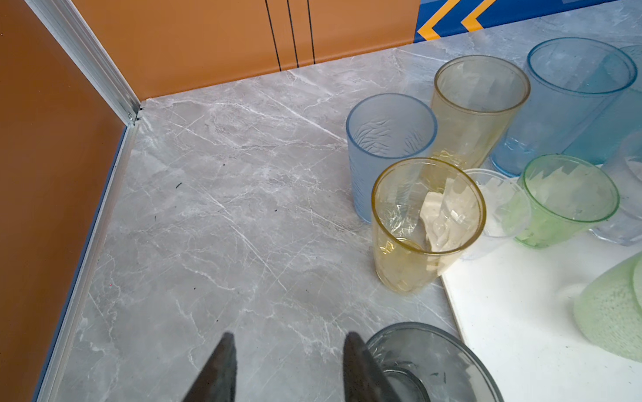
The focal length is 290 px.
Operator: How far is the spot at pixel x=591, y=238 from me, looking through this camera?
(A) 9.0 inches
(B) 14.2 inches
Robot: (B) 14.2 inches
Operator: How far is the spot at pixel x=460, y=369 from me, looking through this camera?
(A) 12.8 inches
(B) 8.3 inches
(C) 19.8 inches
Robot: (B) 8.3 inches
Operator: How far is the spot at pixel x=599, y=155 from me, looking through this camera?
(A) 36.4 inches
(B) 15.0 inches
(C) 23.4 inches
(D) 56.8 inches
Robot: (B) 15.0 inches
Operator: How far is the spot at pixel x=450, y=81 from me, looking through this camera?
(A) 12.9 inches
(B) 20.9 inches
(C) 8.0 inches
Robot: (A) 12.9 inches
